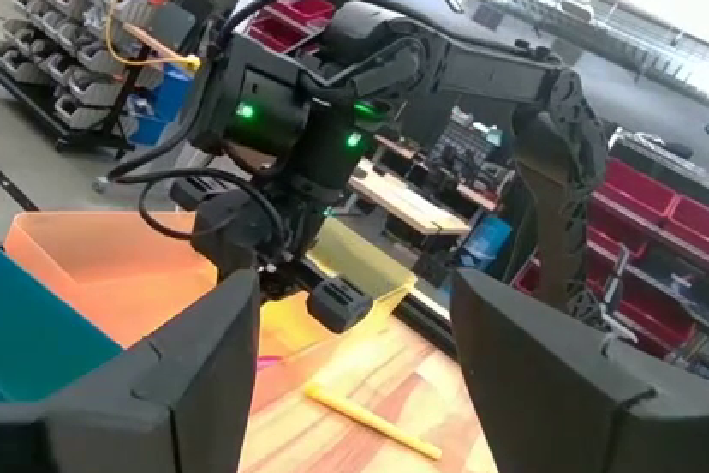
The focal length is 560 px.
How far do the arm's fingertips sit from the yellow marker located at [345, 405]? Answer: The gap is 40.8 centimeters.
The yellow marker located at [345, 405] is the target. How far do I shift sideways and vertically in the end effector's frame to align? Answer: Move 2.0 centimeters right and 27.7 centimeters down.
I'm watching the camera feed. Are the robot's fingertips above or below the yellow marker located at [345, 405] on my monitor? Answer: The robot's fingertips appear above the yellow marker located at [345, 405] in the photo.
